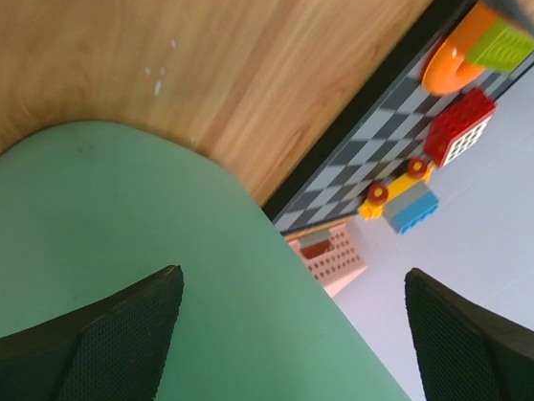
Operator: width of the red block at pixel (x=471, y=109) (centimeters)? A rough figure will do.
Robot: I'd estimate 4 centimeters.
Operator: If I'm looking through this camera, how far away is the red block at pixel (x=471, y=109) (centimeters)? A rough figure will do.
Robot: Approximately 45 centimeters.
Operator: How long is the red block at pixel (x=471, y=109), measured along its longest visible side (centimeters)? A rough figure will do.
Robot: About 10 centimeters.
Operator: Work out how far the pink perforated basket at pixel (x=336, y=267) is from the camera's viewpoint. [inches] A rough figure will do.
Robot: Estimated at 25 inches.
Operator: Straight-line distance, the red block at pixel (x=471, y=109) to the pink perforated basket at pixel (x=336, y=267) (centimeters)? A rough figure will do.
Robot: Somewhere around 31 centimeters.
